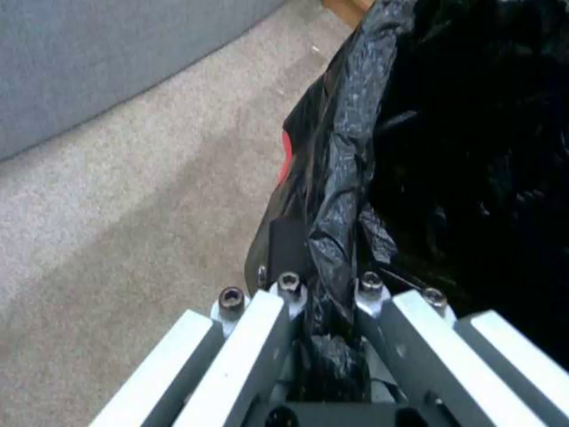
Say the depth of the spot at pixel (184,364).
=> 2.7 inches.
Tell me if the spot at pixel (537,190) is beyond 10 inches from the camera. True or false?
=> False.
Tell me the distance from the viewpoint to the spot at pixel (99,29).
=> 15.2 inches.
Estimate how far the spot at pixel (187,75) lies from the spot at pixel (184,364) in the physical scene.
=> 22.3 inches.
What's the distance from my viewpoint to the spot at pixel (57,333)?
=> 12.8 inches.
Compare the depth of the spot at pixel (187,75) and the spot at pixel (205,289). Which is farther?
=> The spot at pixel (187,75).
